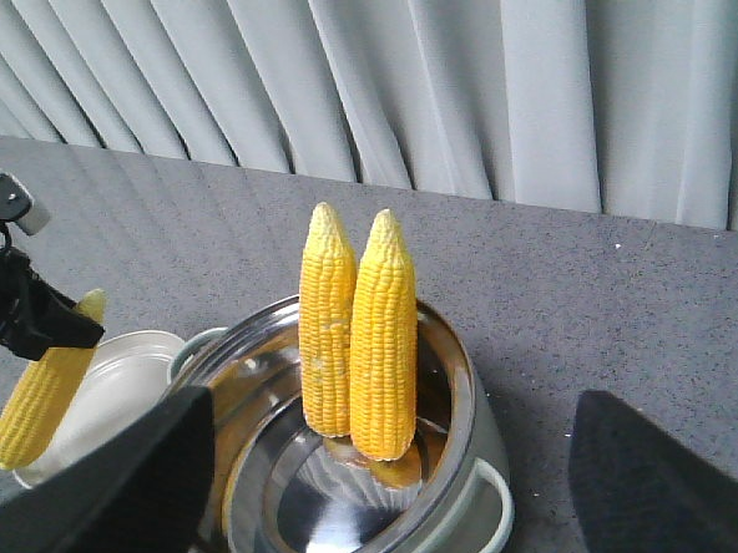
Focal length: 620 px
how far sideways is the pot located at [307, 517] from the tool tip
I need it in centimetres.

left 6.5

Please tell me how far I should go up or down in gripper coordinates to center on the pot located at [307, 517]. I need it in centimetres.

down 26.5

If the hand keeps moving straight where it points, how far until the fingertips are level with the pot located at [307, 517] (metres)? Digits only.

0.272

